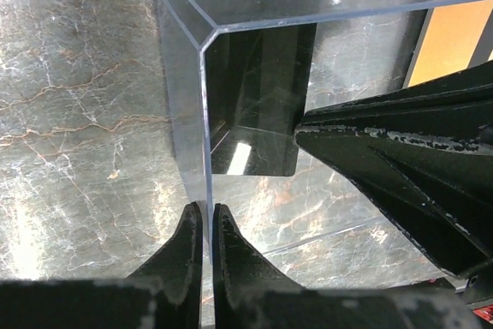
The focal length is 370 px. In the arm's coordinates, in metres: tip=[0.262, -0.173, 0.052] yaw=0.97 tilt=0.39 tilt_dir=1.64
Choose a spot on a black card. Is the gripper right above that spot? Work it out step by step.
Black card: pixel (257, 98)
Spot straight below the gripper: (185, 161)
Gap right in the image ≈ 0.025 m
Gap up in the image ≈ 0.039 m
Image right, in the arm's axes = (cos(yaw), sin(yaw)) = (cos(0.97), sin(0.97)) = (0.565, 0.825)
Image up, in the arm's axes = (-sin(yaw), cos(yaw)) = (-0.825, 0.565)
Move = gap right × image right + gap up × image up = 0.025 × (0.565, 0.825) + 0.039 × (-0.825, 0.565) = (-0.018, 0.043) m
New position = tip + move = (0.262, -0.173) + (-0.018, 0.043) = (0.244, -0.130) m
Distance to move = √((-0.018)² + 0.043²) = 0.047 m
Lined up (within 0.02 m)? 0.047 ≥ 0.02, so no
